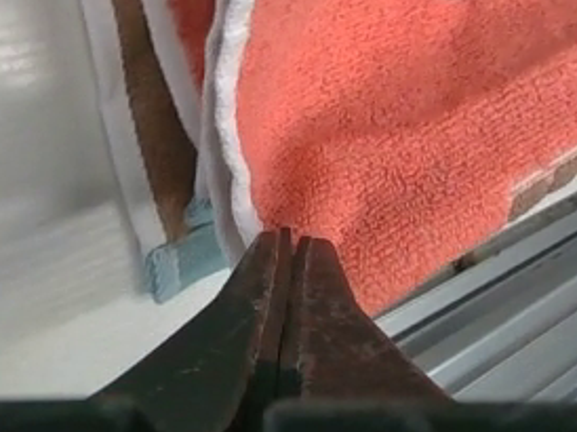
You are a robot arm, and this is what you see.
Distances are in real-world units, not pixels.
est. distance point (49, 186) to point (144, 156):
2 centimetres
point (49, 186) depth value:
18 centimetres
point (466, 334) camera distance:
30 centimetres
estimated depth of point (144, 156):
19 centimetres
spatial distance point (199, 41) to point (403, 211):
6 centimetres
